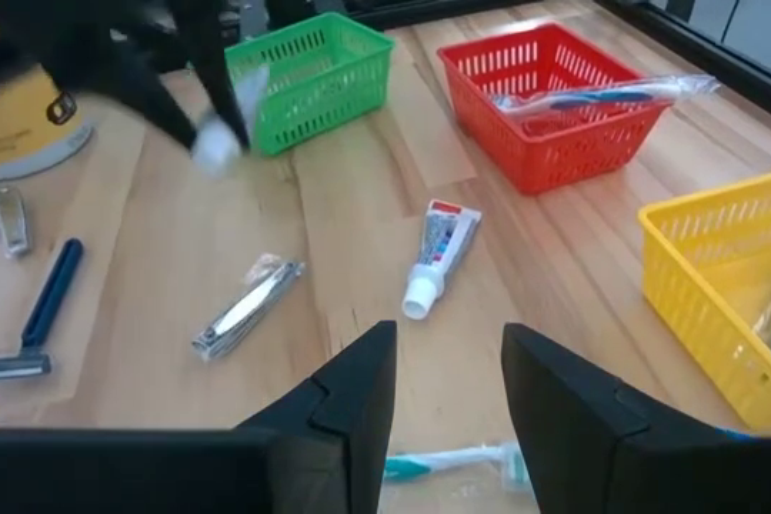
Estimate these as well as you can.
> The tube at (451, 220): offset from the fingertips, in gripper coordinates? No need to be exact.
In the gripper's frame, the offset from the fingertips to the tube at (451, 220) is 1 cm right, 3 cm down and 20 cm forward.
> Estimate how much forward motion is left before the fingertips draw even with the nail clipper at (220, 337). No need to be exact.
13 cm or so.
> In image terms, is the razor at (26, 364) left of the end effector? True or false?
true
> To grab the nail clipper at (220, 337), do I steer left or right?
Should be left.
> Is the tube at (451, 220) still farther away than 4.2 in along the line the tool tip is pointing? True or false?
true
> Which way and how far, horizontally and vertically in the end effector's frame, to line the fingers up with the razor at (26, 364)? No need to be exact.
The gripper should go 22 cm left and 9 cm down.
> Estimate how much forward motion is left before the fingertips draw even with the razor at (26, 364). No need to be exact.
12 cm.
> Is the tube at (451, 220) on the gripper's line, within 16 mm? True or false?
false
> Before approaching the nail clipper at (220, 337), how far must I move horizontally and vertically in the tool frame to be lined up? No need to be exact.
Move 12 cm left and 7 cm down.
